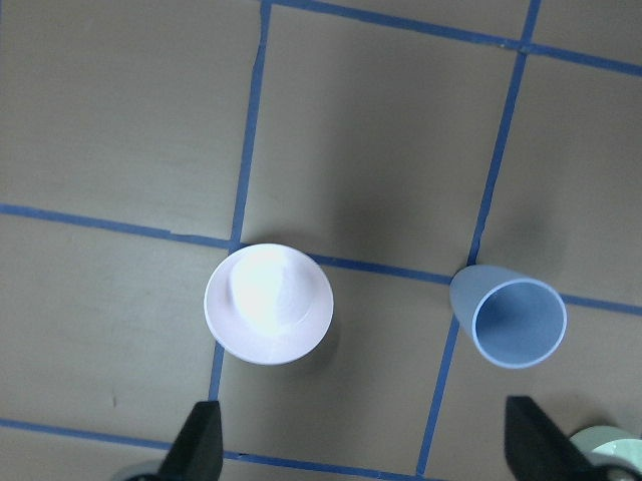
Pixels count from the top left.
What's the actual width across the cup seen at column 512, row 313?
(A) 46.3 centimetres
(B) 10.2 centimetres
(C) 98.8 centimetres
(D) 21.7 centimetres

B

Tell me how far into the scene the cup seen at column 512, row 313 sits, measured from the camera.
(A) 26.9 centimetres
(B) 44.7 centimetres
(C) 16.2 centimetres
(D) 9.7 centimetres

B

